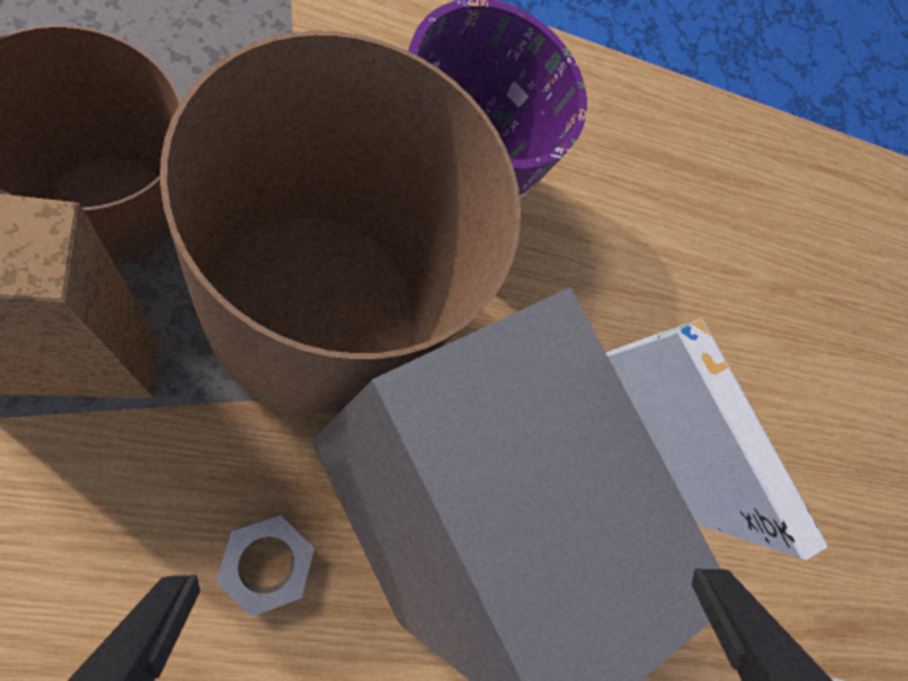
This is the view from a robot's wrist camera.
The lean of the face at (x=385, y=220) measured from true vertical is 2 degrees.
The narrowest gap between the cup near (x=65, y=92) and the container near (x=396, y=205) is 1.3 centimeters.
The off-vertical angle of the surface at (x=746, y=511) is 14 degrees.
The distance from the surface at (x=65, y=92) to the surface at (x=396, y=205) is 15.6 centimeters.
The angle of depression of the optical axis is 67 degrees.
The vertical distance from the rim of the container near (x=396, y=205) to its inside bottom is 14.3 centimeters.
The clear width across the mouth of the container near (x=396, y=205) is 11.5 centimeters.
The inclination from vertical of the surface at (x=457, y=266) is 1 degree.
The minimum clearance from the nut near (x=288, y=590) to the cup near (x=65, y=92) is 13.9 centimeters.
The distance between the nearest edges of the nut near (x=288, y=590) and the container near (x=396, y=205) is 5.1 centimeters.
